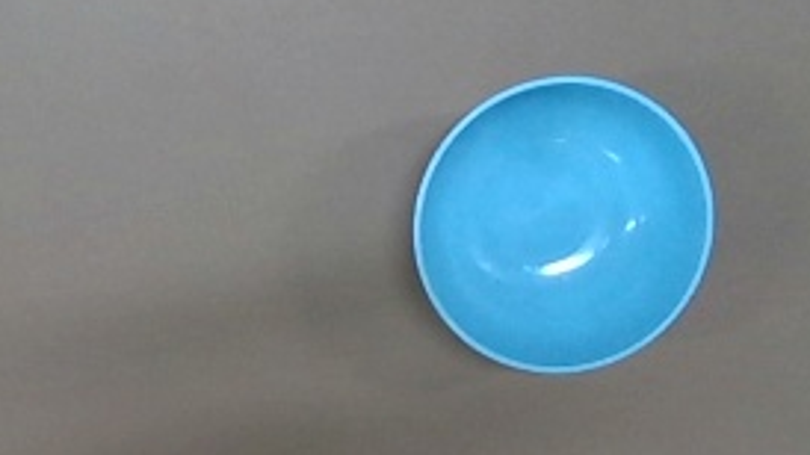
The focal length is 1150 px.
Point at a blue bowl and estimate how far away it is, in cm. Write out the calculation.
Location: (563, 208)
Endpoints: (455, 331), (669, 118)
Size in pixels = sqrt((669 - 455)^2 + (331 - 118)^2) = 302 px
Actual size ≈ 13.5 cm
Depth = focal length * actual size / size in pixels = 1150 * 13.5 / 302 = 51.4 cm
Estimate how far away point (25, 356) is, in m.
0.583
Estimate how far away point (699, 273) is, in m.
0.515
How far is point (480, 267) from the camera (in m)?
0.555
